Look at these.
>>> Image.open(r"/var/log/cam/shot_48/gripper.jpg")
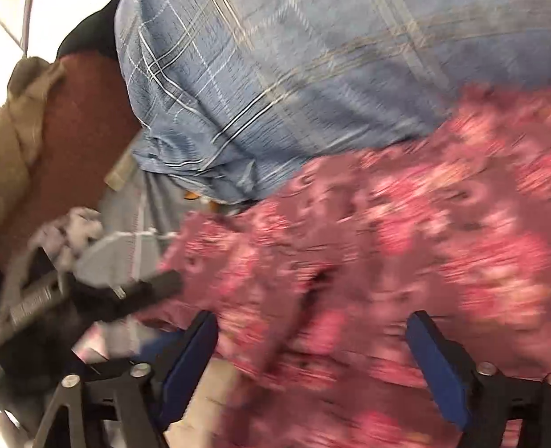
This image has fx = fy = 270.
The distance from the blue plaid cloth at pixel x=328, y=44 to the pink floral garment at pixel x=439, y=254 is 7.8 inches.
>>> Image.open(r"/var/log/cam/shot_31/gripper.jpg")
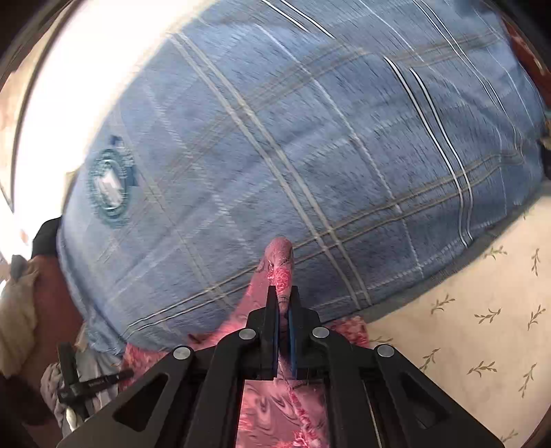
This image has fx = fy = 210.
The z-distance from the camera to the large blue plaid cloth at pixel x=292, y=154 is 7.1 inches.
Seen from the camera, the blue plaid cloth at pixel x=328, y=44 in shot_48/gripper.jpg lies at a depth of 8.0 inches.
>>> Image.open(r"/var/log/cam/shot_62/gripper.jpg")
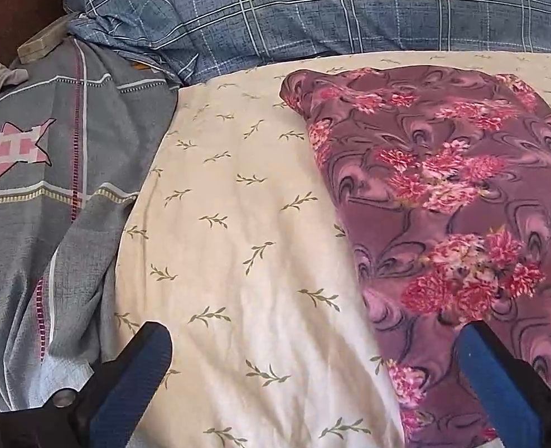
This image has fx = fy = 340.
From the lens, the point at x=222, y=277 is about 8.7 inches away.
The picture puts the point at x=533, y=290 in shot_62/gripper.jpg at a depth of 5.3 inches.
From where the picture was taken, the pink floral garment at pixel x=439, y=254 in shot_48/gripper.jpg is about 5.0 inches away.
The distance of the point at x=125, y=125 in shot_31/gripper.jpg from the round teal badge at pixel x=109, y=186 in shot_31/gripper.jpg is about 3.7 inches.
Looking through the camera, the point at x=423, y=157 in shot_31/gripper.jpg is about 6.1 inches away.
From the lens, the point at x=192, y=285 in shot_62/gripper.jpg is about 8.9 inches away.
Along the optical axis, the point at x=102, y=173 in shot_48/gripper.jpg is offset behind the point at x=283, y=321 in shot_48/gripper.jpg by 11.2 inches.
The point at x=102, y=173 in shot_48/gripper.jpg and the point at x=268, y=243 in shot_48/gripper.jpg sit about 16.6 inches from each other.
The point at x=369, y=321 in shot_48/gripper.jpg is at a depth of 5.3 inches.
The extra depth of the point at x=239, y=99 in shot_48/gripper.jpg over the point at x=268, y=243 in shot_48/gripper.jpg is 2.9 inches.
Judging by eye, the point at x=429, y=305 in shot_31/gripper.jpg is 5.7 inches from the camera.
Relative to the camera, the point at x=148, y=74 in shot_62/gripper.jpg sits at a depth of 16.5 inches.
